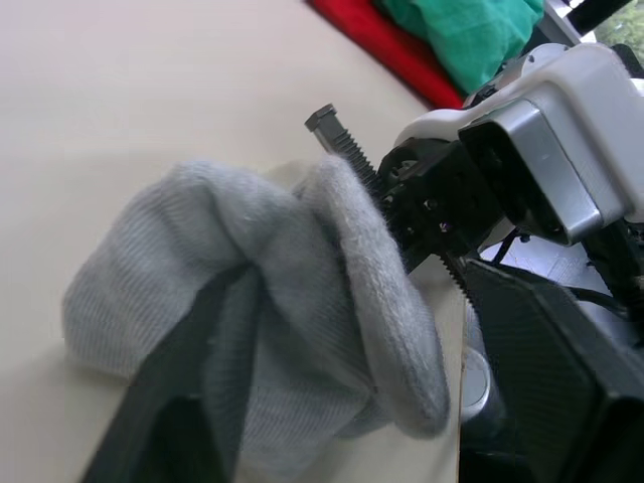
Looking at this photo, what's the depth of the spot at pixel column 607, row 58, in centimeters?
8.9 cm.
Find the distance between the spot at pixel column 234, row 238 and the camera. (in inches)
3.5 in.
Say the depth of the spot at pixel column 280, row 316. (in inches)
3.8 in.
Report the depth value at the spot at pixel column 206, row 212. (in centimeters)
8.8 cm.
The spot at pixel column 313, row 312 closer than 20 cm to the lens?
Yep.
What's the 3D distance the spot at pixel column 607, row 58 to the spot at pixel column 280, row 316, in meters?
0.096 m.
